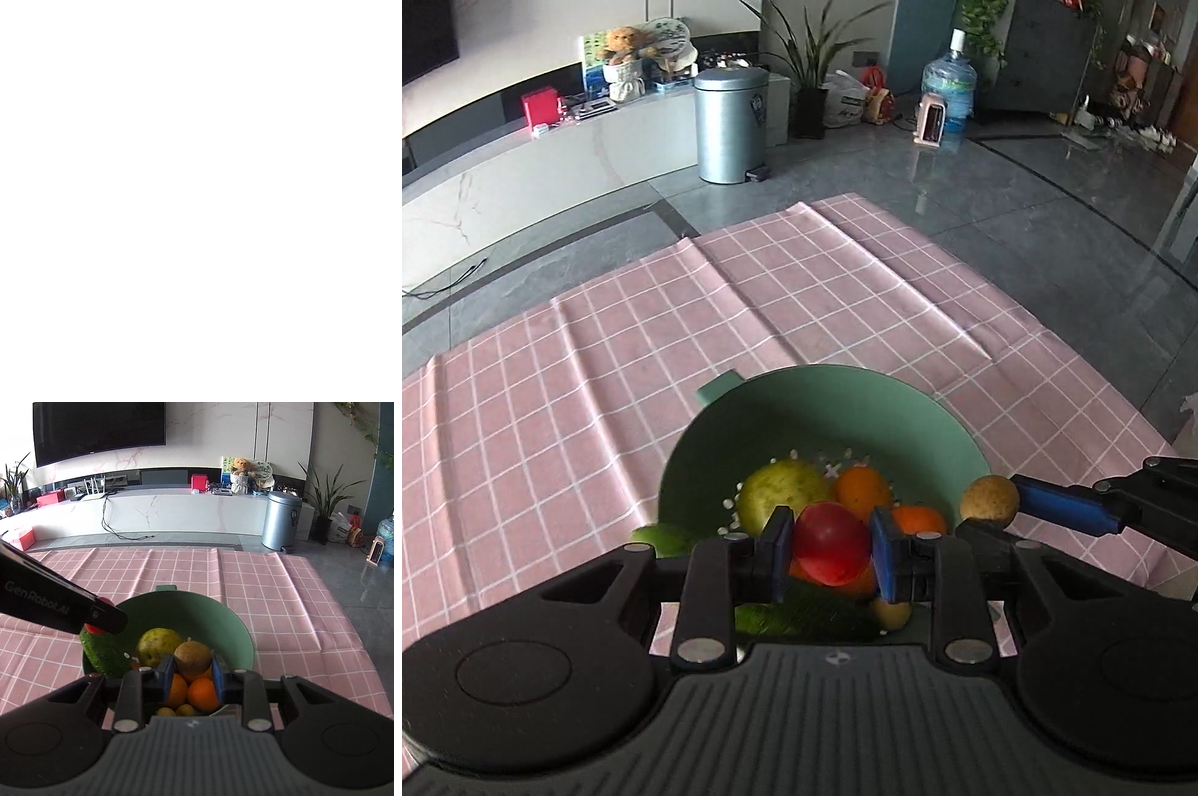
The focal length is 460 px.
what depth is pixel (1008, 85) at
A. 196.5cm B. 303.0cm C. 467.2cm
Answer: A
If I'm looking through this camera, how far away is the brown round fruit at pixel (988, 499)?
A. 16.6cm B. 28.8cm
Answer: A
Estimate depth: the green bowl at pixel (835, 399).
A. 31.2cm B. 65.0cm C. 14.9cm
Answer: A
Please give distance of the red fruit at pixel (832, 543) from the brown round fruit at pixel (988, 499).
A. 7.1cm B. 4.1cm
Answer: A
Give me the depth of the red fruit at pixel (832, 543).
A. 13.5cm B. 7.7cm
Answer: A
